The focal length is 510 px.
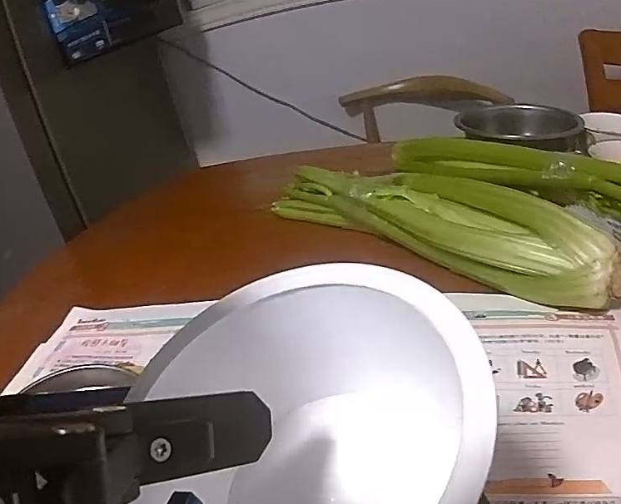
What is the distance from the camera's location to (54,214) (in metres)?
1.013

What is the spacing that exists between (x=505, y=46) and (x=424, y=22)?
23.0cm

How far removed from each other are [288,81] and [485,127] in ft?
3.109

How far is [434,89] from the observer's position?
1.314 m

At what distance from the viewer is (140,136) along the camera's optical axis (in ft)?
4.435

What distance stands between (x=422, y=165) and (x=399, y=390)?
0.500m

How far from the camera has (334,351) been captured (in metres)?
0.158

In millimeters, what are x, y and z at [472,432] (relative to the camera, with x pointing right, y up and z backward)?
(33, -36, -95)

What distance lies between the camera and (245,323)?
0.509ft

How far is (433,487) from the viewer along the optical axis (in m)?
0.125

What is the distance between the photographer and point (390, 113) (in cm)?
144.4

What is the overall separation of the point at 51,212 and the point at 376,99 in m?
0.908

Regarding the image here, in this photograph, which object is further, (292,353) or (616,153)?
(616,153)

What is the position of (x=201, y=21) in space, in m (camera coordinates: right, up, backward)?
(-0.324, 0.710, -1.407)

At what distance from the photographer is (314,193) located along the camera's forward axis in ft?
1.887

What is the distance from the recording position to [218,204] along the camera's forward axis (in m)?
0.711

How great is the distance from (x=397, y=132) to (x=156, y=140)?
27.33 inches

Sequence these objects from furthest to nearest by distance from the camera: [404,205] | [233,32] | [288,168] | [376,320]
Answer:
[233,32]
[288,168]
[404,205]
[376,320]

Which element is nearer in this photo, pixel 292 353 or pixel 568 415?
pixel 292 353

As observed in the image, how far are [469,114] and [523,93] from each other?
32.29 inches

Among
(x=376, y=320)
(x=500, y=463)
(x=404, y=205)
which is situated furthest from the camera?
(x=404, y=205)

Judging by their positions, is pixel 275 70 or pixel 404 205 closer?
pixel 404 205

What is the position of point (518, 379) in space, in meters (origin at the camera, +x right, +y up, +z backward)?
(0.136, -0.079, -0.306)
